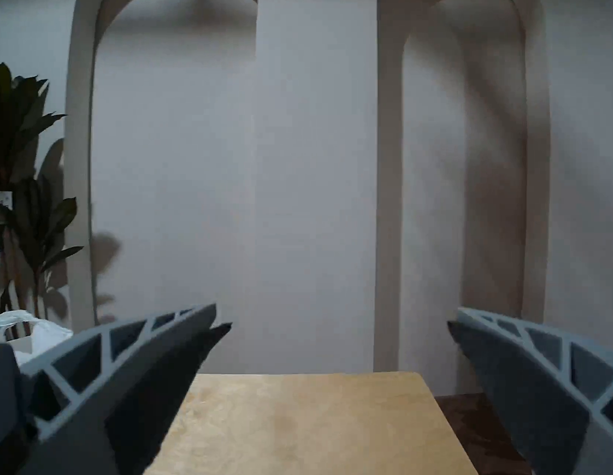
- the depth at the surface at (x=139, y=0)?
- 1.53 metres
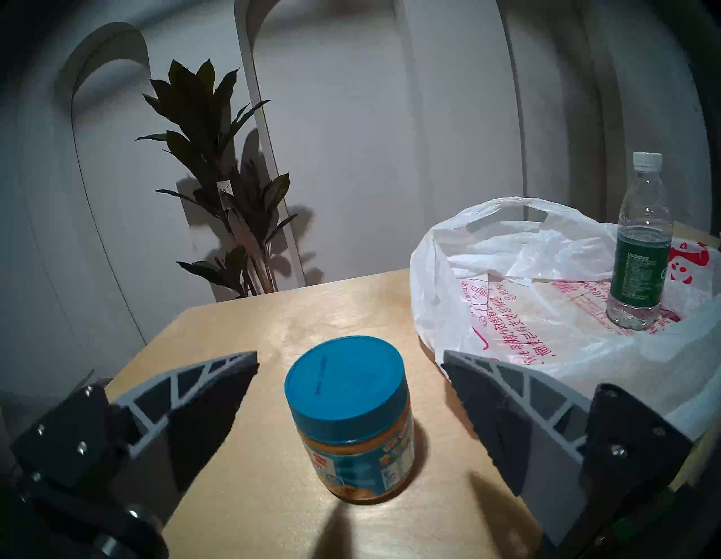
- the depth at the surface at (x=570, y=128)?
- 1.44 metres
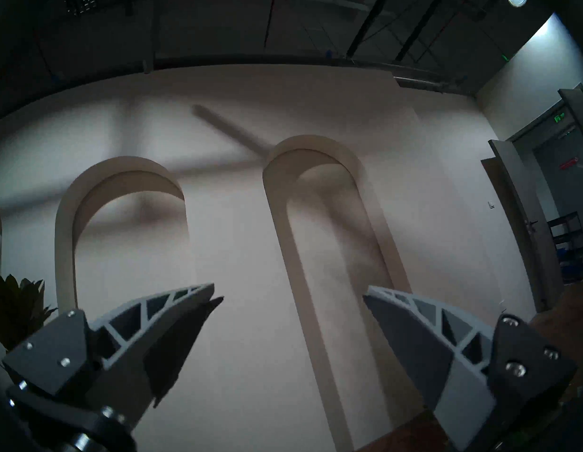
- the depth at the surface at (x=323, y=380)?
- 1.36 metres
